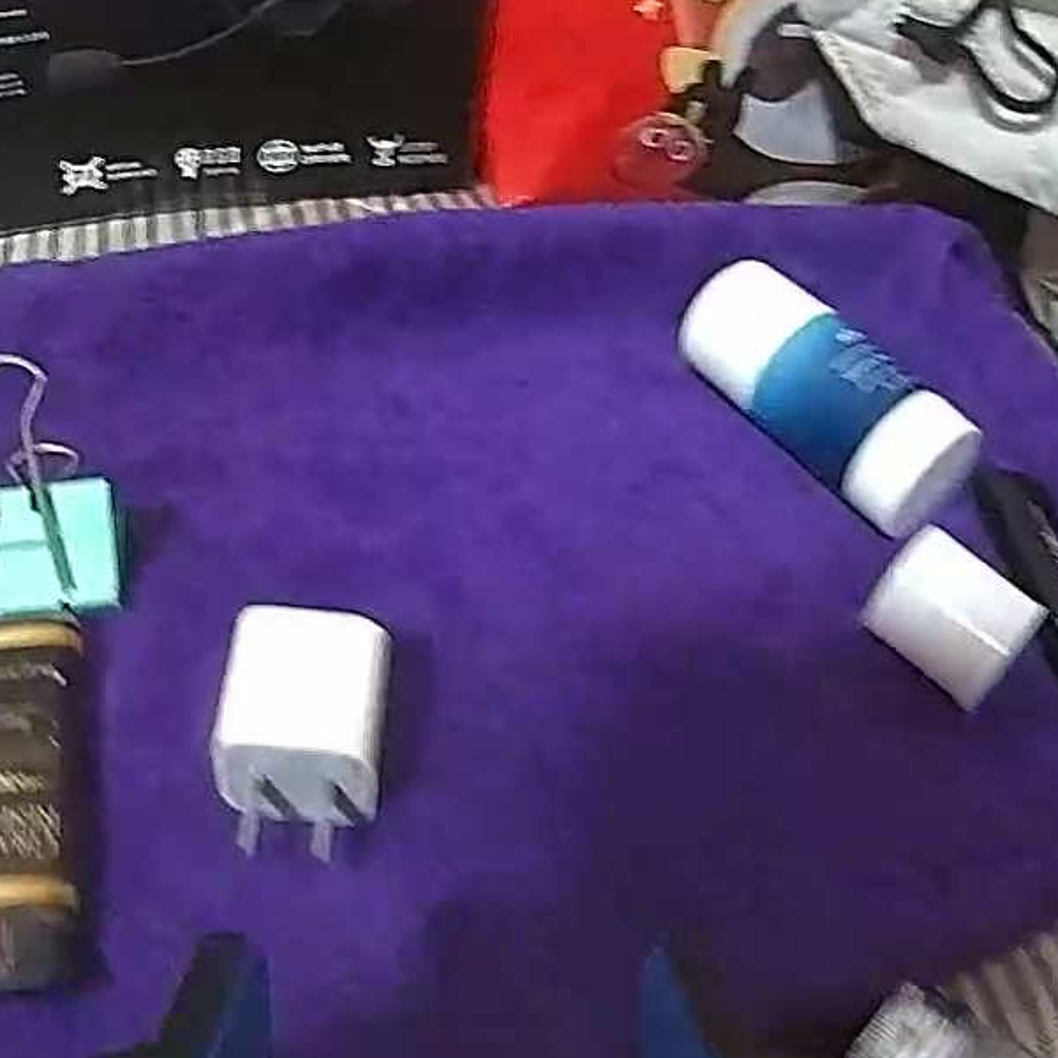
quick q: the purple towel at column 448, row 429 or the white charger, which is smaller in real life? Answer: The white charger.
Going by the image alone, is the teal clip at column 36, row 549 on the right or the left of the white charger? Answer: Left.
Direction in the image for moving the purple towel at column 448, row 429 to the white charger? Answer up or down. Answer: Down.
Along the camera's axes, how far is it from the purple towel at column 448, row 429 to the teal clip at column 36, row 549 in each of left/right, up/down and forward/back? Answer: 8.7 cm to the left / 3.4 cm down / 4.7 cm back.
